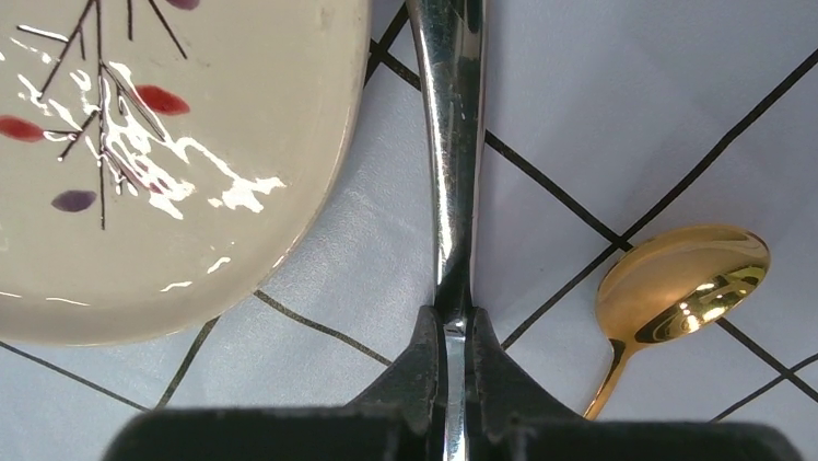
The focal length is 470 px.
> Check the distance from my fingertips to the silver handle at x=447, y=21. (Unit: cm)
8.4 centimetres.
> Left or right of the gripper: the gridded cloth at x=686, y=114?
Right.
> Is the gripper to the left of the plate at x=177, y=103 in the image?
No.
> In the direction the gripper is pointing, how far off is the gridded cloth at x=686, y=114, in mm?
22 millimetres.
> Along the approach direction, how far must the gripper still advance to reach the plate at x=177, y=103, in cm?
2.3 centimetres.
